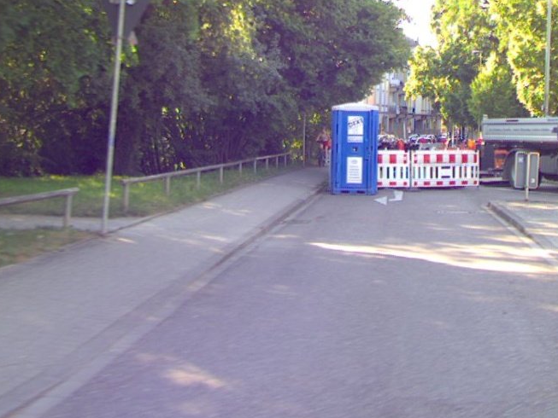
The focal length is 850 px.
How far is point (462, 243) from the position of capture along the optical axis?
11.5 metres

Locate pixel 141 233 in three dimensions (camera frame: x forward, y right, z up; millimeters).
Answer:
(11426, -1831, -301)

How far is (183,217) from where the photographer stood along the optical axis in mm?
13439

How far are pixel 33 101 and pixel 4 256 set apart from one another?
25.8 meters

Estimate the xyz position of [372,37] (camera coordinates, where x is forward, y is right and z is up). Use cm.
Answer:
(2960, 334, 586)

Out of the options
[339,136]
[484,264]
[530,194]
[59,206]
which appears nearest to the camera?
[484,264]

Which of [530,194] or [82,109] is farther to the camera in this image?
[82,109]

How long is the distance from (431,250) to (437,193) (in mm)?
10204

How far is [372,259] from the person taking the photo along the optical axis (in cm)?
992

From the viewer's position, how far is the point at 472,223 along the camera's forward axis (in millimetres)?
14088

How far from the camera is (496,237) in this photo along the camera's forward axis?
39.1 feet

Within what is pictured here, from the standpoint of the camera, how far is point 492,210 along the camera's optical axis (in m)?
16.4

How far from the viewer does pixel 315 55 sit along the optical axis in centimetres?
3013

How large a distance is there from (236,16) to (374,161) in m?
8.88

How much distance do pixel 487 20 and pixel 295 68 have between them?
130ft

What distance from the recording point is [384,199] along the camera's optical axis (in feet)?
62.9

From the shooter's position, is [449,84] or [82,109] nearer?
[82,109]

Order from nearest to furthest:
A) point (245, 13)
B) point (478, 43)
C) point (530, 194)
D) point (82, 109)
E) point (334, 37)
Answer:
1. point (530, 194)
2. point (245, 13)
3. point (82, 109)
4. point (334, 37)
5. point (478, 43)

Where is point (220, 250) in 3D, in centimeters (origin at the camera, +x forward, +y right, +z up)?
(1044, -71, -48)

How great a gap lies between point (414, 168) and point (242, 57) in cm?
557

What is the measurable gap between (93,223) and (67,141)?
21511 millimetres

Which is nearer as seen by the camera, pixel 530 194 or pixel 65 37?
pixel 65 37

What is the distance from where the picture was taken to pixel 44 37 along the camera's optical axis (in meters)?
13.5
